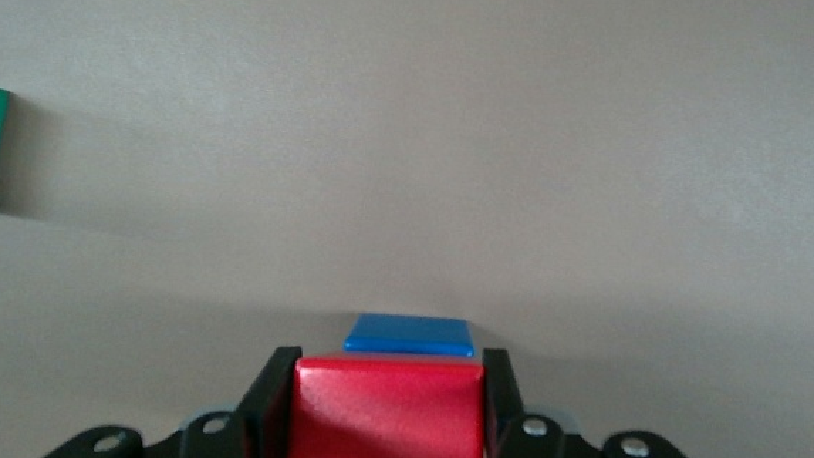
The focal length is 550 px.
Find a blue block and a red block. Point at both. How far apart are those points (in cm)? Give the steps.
Blue block: pixel (375, 333), depth ≈ 21.8 cm
Red block: pixel (388, 425), depth ≈ 14.3 cm
Offset in the image plane ≈ 1.1 cm
Depth offset = 21.8 - 14.3 = 7.5 cm
Straight-line distance = √(offset in the image plane² + depth offset²) = √(1.1² + 7.5²) = 7.6 cm
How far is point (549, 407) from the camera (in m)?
0.25
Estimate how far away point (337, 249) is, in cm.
25.5
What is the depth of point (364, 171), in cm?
25.6
